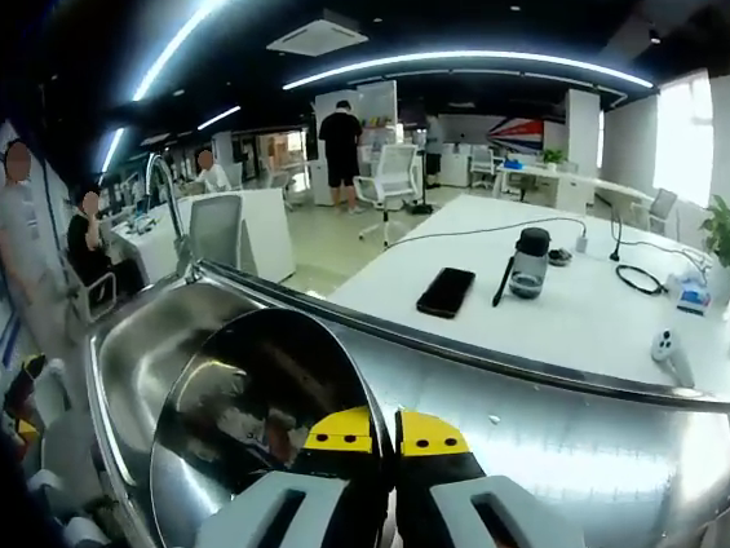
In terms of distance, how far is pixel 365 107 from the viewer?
390.6cm

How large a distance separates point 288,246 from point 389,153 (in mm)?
1276

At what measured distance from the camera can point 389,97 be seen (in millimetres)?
3700

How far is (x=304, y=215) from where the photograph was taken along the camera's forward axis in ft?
13.523

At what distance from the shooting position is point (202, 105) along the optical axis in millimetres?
3829

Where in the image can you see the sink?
(125, 371)

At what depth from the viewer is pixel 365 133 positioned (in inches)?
152.43

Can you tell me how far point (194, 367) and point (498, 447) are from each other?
268 millimetres

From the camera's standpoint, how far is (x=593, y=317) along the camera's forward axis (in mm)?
381

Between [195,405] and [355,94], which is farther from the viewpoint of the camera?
[355,94]

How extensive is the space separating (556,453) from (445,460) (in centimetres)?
21.0

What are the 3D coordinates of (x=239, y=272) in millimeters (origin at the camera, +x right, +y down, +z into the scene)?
(-279, -4, 562)

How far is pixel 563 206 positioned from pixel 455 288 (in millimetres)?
3298

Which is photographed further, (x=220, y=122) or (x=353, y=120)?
(x=220, y=122)

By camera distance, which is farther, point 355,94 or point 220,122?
point 220,122

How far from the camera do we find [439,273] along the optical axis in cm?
57.0

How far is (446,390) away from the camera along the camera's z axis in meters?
0.264

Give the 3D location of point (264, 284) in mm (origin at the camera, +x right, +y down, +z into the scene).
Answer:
(-196, 21, 507)
